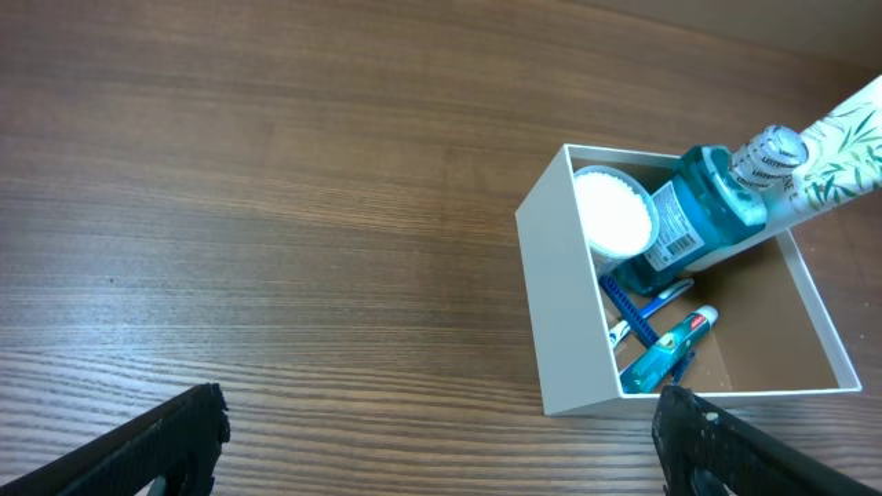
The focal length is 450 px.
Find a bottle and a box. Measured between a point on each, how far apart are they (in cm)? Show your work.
Bottle: pixel (709, 201), depth ≈ 31.8 cm
Box: pixel (769, 357), depth ≈ 35.8 cm
Difference across the image ≈ 14.2 cm
Depth difference = 35.8 − 31.8 = 4.0 cm
Total distance = √(difference across the image² + depth difference²) = √(14.2² + 4.0²) = 14.8 cm
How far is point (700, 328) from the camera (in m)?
0.38
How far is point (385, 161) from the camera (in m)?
0.42
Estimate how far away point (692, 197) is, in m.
0.33
